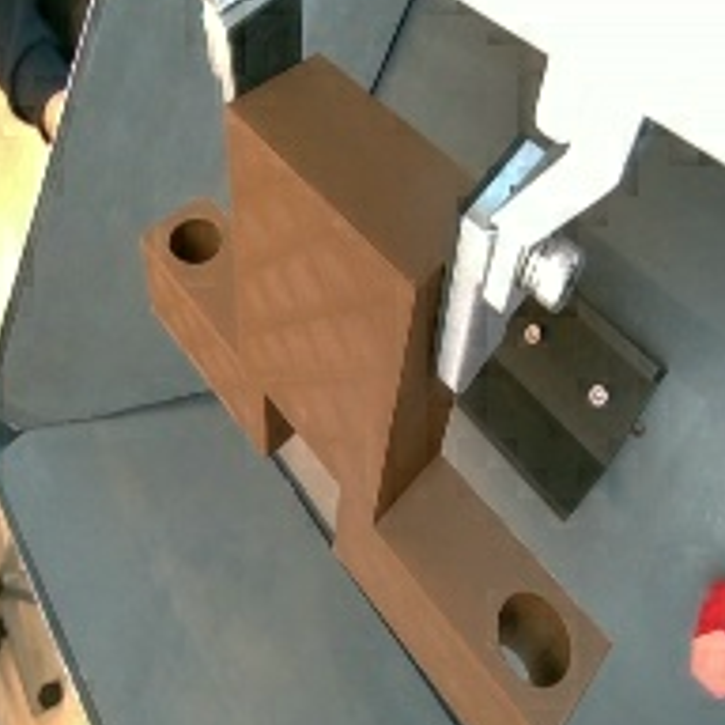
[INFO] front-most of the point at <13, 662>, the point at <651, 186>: the point at <651, 186>
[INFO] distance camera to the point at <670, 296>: 365 millimeters
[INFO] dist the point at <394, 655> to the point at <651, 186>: 300 millimeters
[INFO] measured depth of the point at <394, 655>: 445 millimeters
